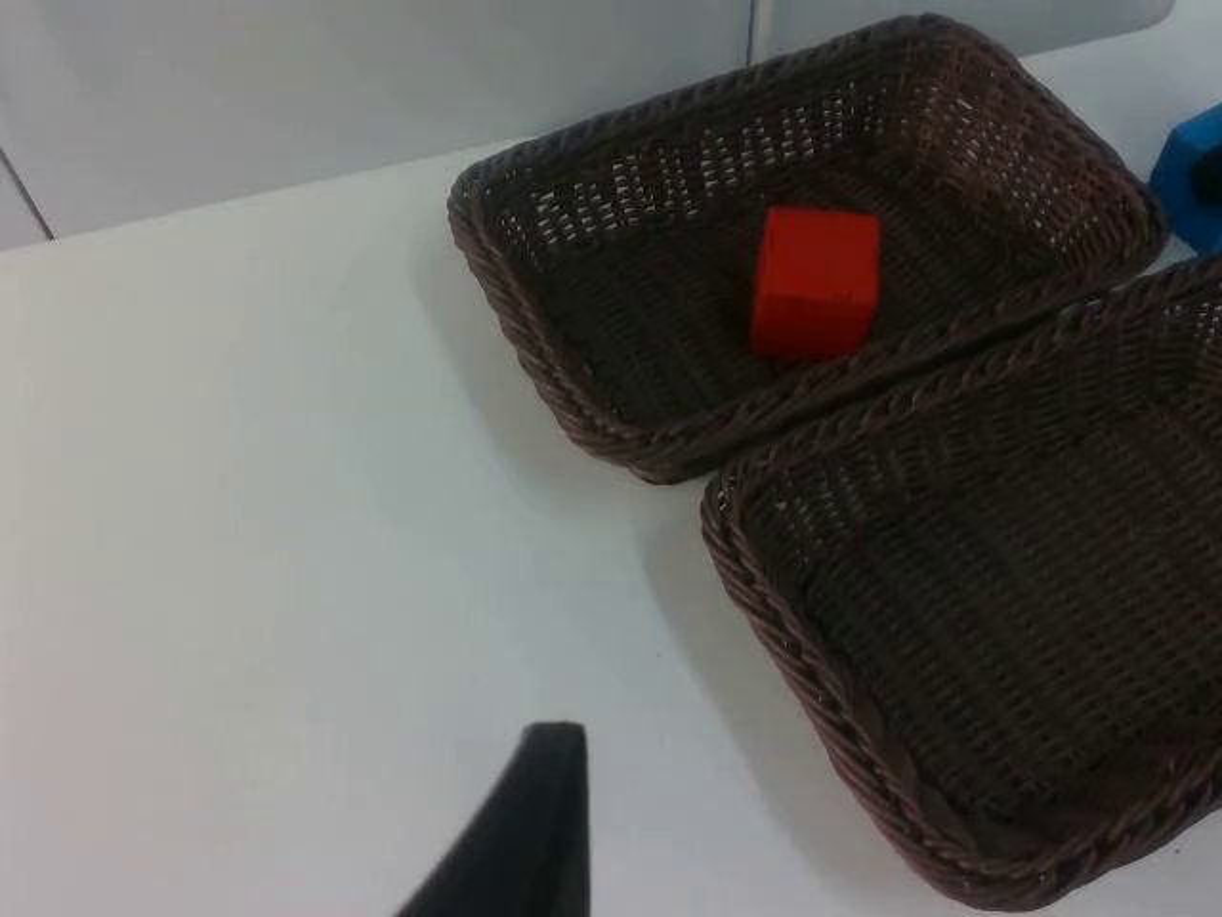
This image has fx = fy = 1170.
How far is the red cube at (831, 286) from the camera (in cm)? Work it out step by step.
Physical size ≈ 5.3 cm
Opposite edges: (755, 279), (878, 291)
Size in the image = √((878 − 755)² + (291 − 279)²) = 124 px
Depth = focal length × physical size ÷ size in the image = 1170 × 5.3 ÷ 124 = 50.0 cm
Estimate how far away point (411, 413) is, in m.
0.562
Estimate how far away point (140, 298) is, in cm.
60.8
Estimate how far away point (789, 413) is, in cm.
46.9
